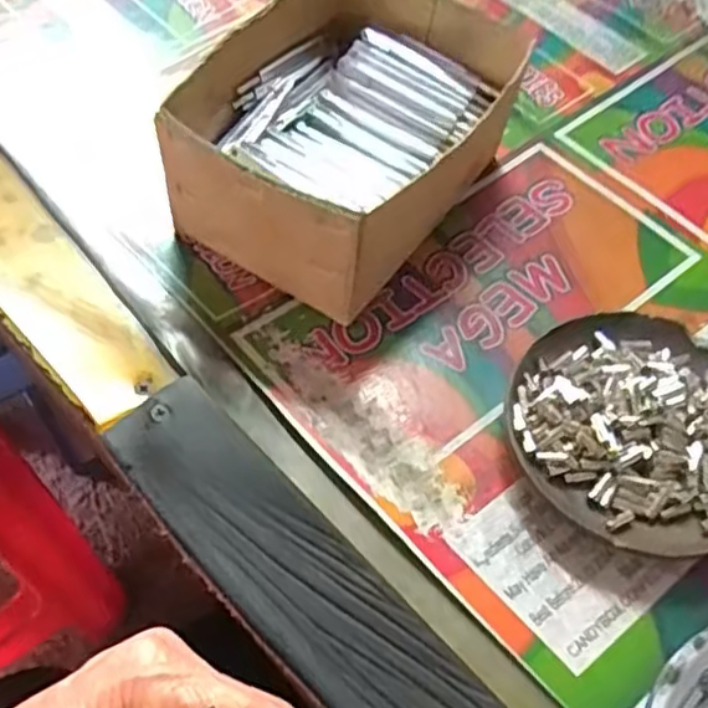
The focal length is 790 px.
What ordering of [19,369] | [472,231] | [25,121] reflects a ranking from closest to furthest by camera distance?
[472,231] < [19,369] < [25,121]

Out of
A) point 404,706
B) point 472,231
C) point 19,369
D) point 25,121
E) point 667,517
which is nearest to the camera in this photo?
point 404,706

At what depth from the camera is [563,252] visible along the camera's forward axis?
1.388 feet

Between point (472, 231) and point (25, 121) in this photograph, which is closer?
point (472, 231)

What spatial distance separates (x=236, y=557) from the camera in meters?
0.303

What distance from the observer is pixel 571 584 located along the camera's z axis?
0.315 meters

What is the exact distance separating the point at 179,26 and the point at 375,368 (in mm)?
278

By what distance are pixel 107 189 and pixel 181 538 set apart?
1.210 feet

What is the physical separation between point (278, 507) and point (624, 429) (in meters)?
0.146

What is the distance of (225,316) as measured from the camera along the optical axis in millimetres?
376

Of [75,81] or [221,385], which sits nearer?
[221,385]

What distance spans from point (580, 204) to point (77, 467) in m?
0.727

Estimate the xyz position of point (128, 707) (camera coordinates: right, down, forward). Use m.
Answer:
(-0.061, 0.096, 0.197)

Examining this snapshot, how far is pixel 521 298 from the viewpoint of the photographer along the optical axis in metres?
0.403

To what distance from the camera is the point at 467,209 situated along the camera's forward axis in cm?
43.7

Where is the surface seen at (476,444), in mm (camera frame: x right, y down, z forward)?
(53, 41, 351)

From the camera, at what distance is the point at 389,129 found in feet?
1.374

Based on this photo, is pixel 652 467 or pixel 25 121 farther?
pixel 25 121

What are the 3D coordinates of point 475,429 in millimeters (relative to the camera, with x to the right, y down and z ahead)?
(53, 35, 356)

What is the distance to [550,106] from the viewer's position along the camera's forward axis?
48.7 cm

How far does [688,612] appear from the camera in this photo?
31.4 cm

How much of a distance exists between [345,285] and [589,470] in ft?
0.433

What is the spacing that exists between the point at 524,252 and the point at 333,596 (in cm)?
21.1
